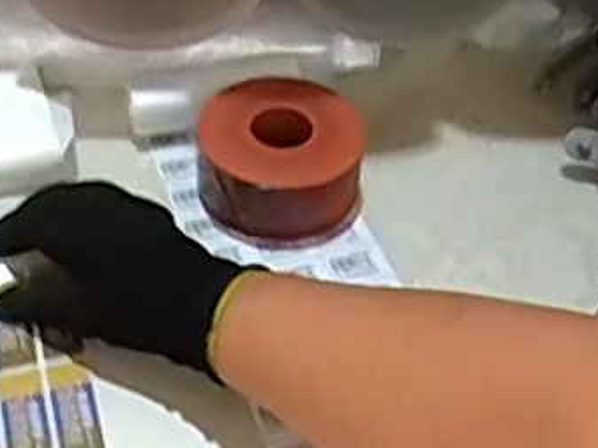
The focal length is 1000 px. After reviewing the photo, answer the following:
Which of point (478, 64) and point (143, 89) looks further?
point (478, 64)

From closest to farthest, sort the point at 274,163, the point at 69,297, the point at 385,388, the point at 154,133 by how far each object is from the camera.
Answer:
1. the point at 385,388
2. the point at 69,297
3. the point at 274,163
4. the point at 154,133

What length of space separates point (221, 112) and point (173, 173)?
5.6 centimetres

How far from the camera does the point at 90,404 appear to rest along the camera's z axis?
1.661 feet

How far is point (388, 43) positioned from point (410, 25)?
20mm

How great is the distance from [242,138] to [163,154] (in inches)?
2.91

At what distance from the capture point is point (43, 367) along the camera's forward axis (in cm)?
51.9

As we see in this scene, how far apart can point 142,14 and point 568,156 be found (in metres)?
0.362

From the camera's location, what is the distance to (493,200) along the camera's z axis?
2.091 feet

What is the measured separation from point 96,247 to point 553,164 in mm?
308

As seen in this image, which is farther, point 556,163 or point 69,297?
point 556,163

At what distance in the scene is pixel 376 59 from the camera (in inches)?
27.30

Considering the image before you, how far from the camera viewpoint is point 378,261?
586 mm

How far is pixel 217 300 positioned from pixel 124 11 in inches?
15.87

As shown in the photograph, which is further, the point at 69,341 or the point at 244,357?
the point at 69,341

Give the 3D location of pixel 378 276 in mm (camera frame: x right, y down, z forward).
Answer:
(46, 30, 581)

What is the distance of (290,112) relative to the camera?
1.981 feet

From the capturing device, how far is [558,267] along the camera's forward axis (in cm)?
60.2

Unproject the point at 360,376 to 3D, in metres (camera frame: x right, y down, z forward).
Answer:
(0.025, 0.062, 0.414)

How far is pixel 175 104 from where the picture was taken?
626mm

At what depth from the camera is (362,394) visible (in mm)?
413

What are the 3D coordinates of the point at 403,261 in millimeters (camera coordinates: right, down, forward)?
(61, 22, 591)

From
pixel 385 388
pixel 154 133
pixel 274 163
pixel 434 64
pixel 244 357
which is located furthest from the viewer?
pixel 434 64
